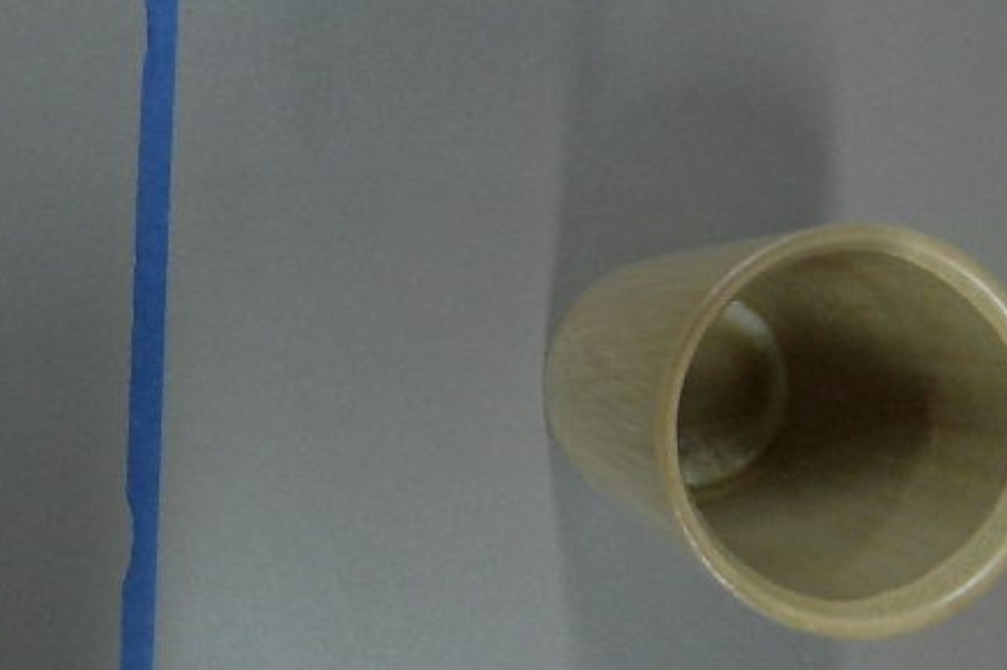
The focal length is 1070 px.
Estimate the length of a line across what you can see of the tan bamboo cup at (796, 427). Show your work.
Real size: about 8.0 cm
Edge pixels: (695, 555), (942, 245)
Size in pixels = sqrt((942 - 695)^2 + (555 - 245)^2) = 396 px
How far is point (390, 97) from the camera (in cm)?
33.6
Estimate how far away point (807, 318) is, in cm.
31.2
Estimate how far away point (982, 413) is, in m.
0.23
